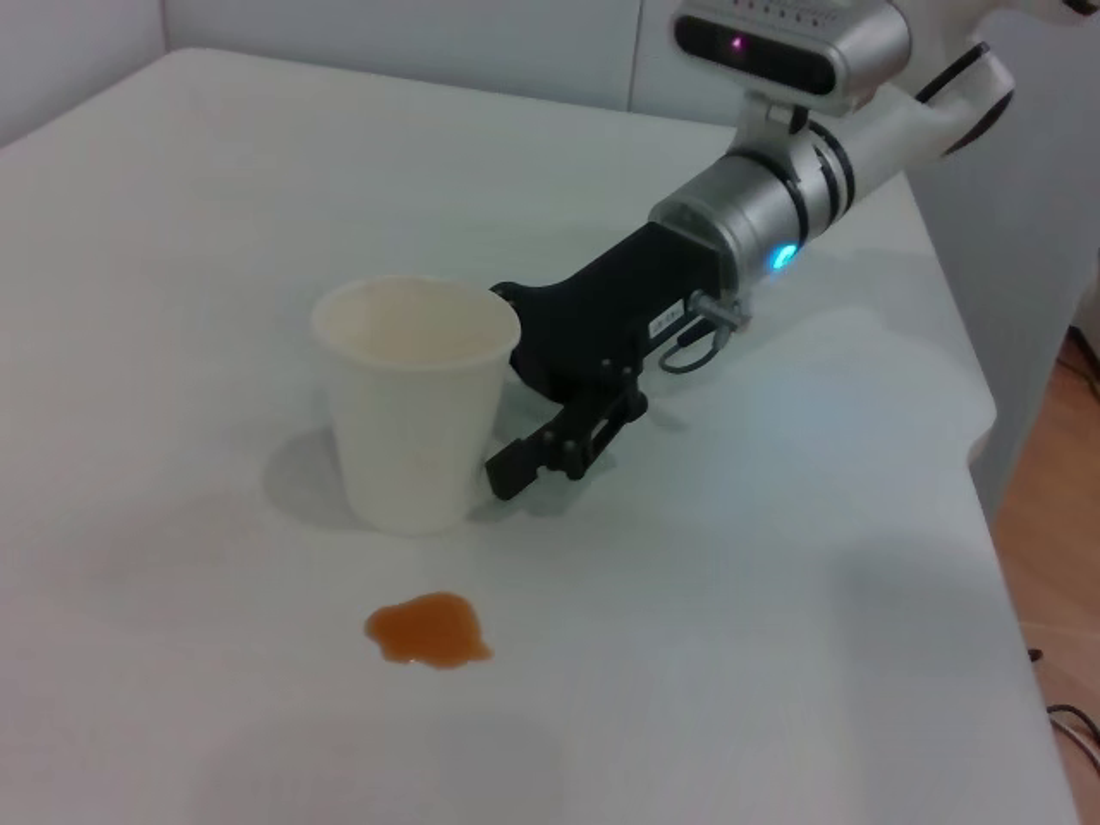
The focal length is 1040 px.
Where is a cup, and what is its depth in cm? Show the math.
Position in the image: (413, 404)
Edge pixels: (415, 277), (415, 533)
Size in pixels = 533 - 277 = 256 px
Real size ≈ 9.9 cm
Depth = focal length · real size / size in pixels = 1040 · 9.9 / 256 = 40.2 cm
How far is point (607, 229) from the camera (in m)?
0.665
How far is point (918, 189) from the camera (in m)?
0.865
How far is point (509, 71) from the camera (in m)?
0.867
